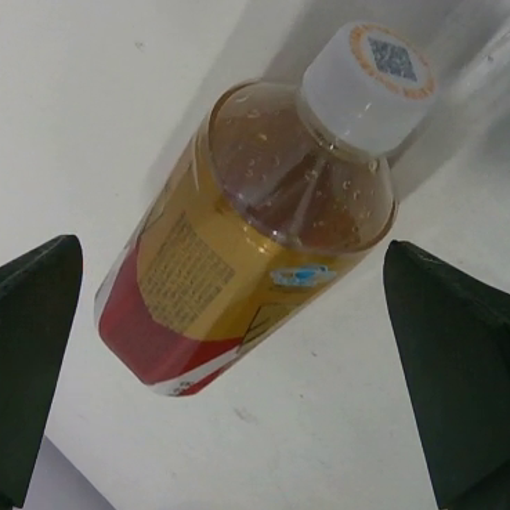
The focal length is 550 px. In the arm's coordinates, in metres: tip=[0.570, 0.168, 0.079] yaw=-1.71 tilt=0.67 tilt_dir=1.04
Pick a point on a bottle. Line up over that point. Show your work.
Bottle: at (277, 199)
Where the gripper would land: (231, 248)
Offset right in the picture: about 0.008 m
Offset up in the picture: about 0.015 m
Picture right, in the arm's axes = (cos(yaw), sin(yaw)) = (cos(-1.71), sin(-1.71)) = (-0.139, -0.990)
Picture up, in the arm's axes = (-sin(yaw), cos(yaw)) = (0.990, -0.139)
Move = offset right * picture right + offset up * picture up = 0.008 * (-0.139, -0.990) + 0.015 * (0.990, -0.139) = (0.014, -0.010) m
Target = tip + move = (0.570, 0.168) + (0.014, -0.010) = (0.584, 0.158) m
Distance to move = sqrt(0.014^2 + (-0.010)^2) = 0.017 m
Lined up before moving (within 0.02 m)? 0.017 < 0.02, so yes
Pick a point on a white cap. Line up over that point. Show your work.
White cap: at (369, 86)
Where the gripper would land: (231, 248)
Offset right in the picture: about 0.024 m
Offset up in the picture: about 0.049 m
Picture right, in the arm's axes = (cos(yaw), sin(yaw)) = (cos(-1.71), sin(-1.71)) = (-0.139, -0.990)
Picture up, in the arm's axes = (-sin(yaw), cos(yaw)) = (0.990, -0.139)
Move = offset right * picture right + offset up * picture up = 0.024 * (-0.139, -0.990) + 0.049 * (0.990, -0.139) = (0.045, -0.031) m
Target = tip + move = (0.570, 0.168) + (0.045, -0.031) = (0.615, 0.137) m
Distance to move = sqrt(0.045^2 + (-0.031)^2) = 0.055 m
Lined up before moving (within 0.02 m)? 0.055 >= 0.02, so no
